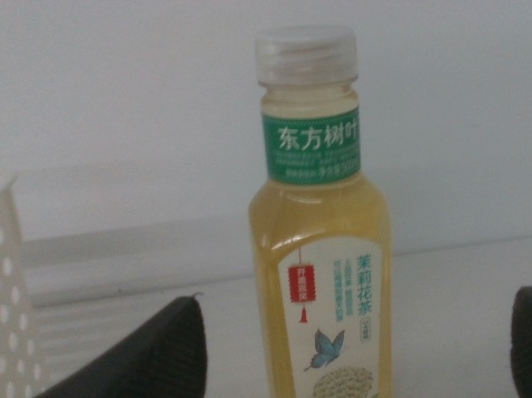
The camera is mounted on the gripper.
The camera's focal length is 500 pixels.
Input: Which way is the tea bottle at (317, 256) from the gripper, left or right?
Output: left
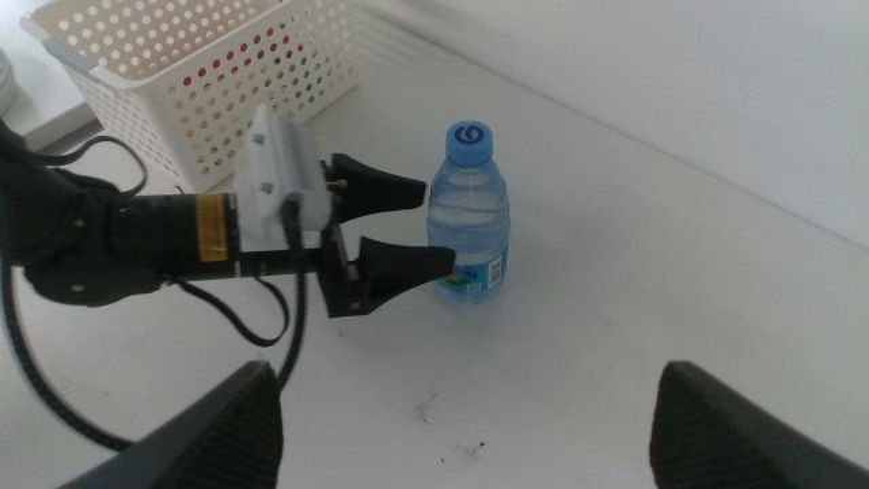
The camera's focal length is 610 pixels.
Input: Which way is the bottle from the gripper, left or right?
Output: right
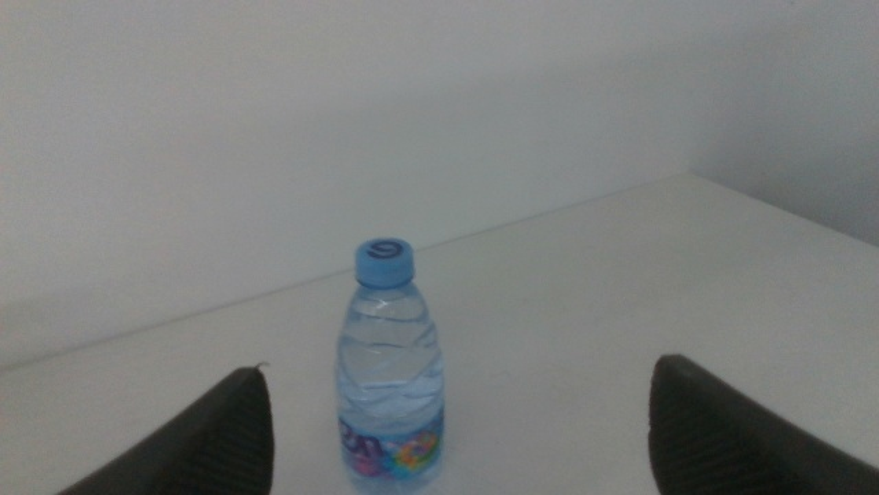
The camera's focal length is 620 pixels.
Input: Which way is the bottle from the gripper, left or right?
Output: left
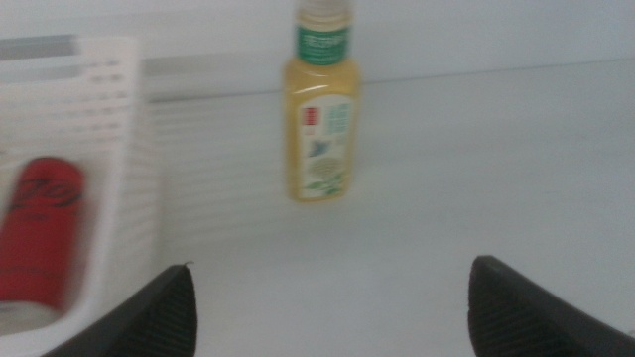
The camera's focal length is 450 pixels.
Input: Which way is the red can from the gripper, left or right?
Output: left
